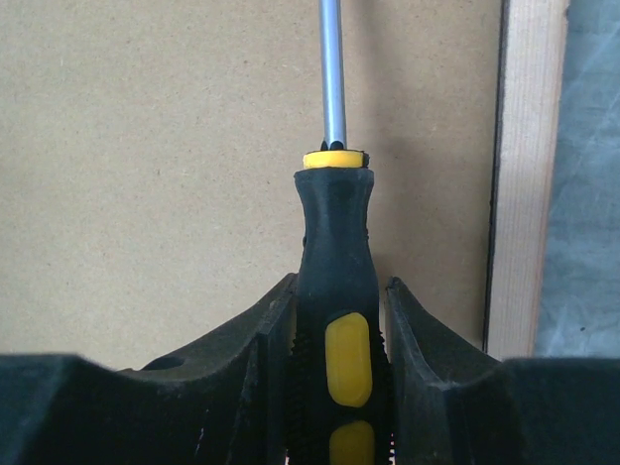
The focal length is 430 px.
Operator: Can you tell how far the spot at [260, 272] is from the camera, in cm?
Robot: 17.0 cm.
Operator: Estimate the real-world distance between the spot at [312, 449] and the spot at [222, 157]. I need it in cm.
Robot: Roughly 10.3 cm.
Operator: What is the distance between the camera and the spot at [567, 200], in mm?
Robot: The depth is 134 mm.
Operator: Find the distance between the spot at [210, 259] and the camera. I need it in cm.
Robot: The depth is 17.5 cm.
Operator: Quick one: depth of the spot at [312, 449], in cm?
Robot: Close to 10.5 cm.
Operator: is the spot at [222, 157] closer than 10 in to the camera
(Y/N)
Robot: Y
